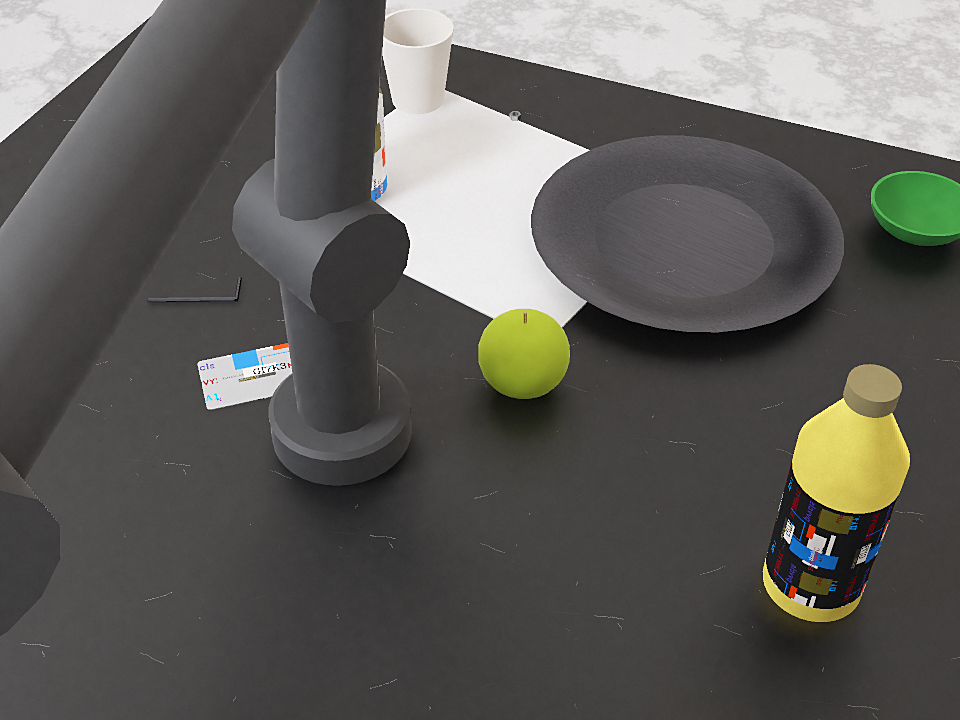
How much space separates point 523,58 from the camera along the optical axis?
288.7 centimetres

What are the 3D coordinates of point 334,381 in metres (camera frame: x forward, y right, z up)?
(0.867, -0.099, -0.015)

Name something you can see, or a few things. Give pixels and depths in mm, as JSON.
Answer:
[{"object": "bowl", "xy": [918, 207], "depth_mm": 1139}, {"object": "bottle", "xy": [838, 500], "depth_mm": 751}]

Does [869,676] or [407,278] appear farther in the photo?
[407,278]

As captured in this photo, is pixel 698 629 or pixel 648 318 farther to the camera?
pixel 648 318

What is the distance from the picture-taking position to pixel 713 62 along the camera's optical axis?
2.88 m

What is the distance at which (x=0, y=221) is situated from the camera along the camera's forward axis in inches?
44.41

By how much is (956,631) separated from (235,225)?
53.4cm

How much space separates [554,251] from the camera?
107.5cm

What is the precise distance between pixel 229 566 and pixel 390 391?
0.17m

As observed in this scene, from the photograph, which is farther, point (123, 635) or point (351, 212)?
point (123, 635)

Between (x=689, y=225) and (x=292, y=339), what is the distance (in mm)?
418

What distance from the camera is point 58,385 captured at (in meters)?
0.49

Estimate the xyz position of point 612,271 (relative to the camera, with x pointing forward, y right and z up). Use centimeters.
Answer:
(107.2, 11.1, 7.4)

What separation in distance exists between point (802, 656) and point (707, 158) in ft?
1.69

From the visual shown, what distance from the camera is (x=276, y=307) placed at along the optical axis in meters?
1.05

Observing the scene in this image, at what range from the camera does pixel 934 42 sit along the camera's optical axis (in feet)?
9.65

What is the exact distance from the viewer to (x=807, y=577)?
80.8cm
